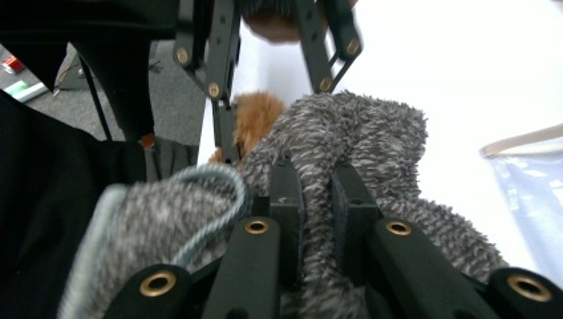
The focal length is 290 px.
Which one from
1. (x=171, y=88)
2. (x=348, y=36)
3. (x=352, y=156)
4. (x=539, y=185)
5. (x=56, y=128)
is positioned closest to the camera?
(x=352, y=156)

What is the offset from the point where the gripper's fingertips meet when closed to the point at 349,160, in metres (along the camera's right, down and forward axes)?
(0.018, -0.006, 0.001)

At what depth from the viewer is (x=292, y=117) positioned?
0.398 feet

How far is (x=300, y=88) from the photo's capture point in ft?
1.079

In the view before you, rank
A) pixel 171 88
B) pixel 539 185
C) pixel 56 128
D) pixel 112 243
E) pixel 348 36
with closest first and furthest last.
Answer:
pixel 112 243 → pixel 348 36 → pixel 539 185 → pixel 56 128 → pixel 171 88

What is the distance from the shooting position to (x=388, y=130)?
115 mm

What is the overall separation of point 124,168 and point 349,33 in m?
0.323

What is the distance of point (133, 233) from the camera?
0.084m

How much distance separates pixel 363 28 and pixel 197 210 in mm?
384

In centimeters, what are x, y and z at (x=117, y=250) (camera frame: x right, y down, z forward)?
(-4.6, 2.6, 8.1)

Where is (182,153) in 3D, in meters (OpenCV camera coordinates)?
(-0.147, -0.009, 0.429)

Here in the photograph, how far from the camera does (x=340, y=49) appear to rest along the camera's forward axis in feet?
0.504

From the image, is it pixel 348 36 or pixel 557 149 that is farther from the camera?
pixel 557 149

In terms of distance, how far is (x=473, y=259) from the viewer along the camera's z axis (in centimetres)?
7.9

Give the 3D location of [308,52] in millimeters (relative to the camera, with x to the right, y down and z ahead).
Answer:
(14, -54, 146)

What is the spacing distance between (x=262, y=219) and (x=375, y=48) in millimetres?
358

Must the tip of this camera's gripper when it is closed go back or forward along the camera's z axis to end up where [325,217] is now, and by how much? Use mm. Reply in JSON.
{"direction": "back", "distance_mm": 24}

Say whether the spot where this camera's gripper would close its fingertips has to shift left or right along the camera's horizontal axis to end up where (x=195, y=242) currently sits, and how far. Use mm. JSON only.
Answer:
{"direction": "left", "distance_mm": 33}

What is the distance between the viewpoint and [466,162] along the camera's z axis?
28.4 cm

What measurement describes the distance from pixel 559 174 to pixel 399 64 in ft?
0.646

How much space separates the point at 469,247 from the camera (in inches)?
3.20

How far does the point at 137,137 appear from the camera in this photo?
0.509m

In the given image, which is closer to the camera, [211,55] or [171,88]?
[211,55]

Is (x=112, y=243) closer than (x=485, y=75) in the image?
Yes

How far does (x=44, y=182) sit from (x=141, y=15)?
0.697 ft

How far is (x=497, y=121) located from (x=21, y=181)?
47.5 centimetres

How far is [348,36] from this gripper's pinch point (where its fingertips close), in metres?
0.082
